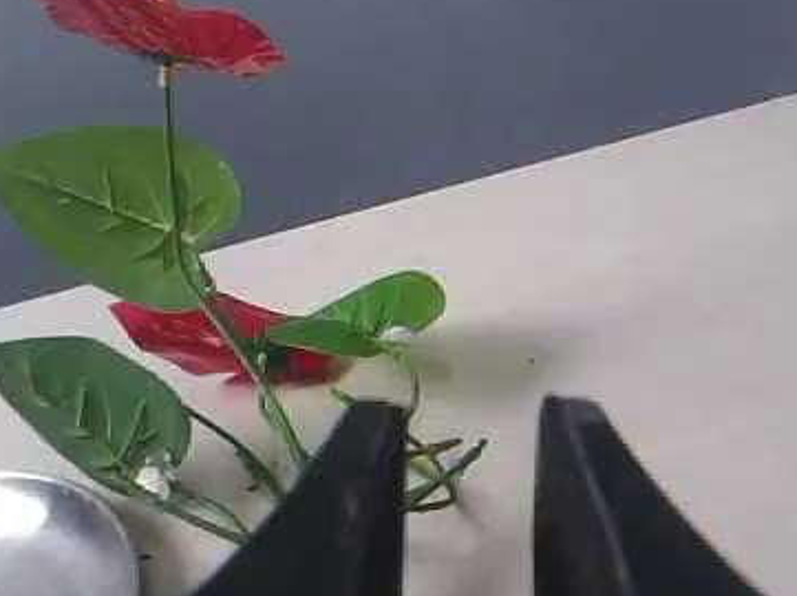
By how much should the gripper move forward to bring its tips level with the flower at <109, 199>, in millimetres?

313 millimetres.

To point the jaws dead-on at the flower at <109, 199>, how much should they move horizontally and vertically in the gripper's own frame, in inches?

5.7 inches to the left; 3.5 inches down.

